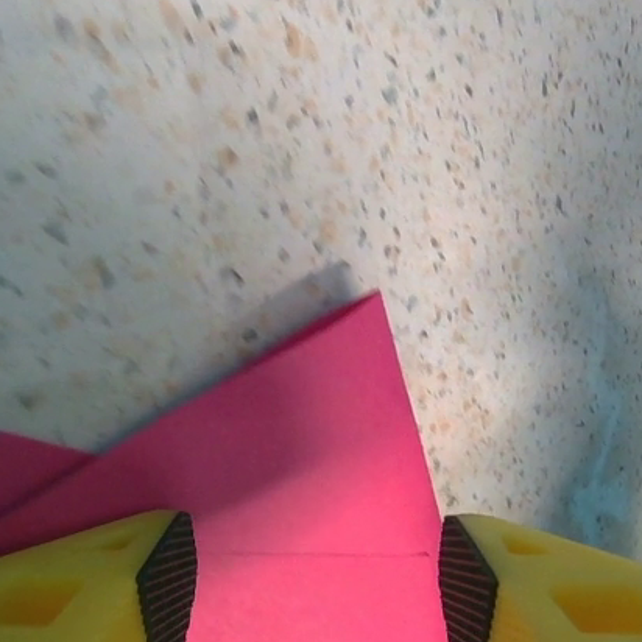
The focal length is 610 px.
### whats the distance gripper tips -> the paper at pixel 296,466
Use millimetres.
22mm

